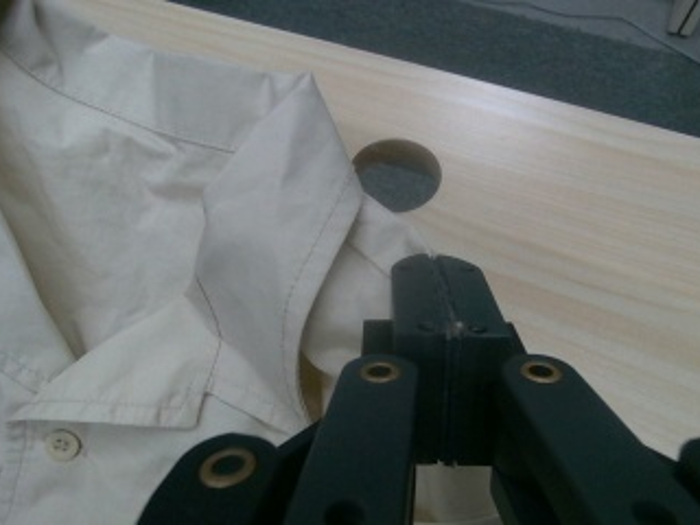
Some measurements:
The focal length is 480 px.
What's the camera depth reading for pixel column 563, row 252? roughly 0.223 metres
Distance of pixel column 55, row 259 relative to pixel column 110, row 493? roughly 0.098 metres
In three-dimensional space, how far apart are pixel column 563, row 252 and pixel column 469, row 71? roughly 1.168 metres
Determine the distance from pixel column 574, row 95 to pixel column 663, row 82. roughly 0.246 metres
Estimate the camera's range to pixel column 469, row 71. roughly 1.252 metres
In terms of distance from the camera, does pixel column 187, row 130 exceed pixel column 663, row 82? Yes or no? no
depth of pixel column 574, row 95 roughly 1.187 metres
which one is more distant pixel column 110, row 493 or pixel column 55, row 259 pixel column 55, row 259
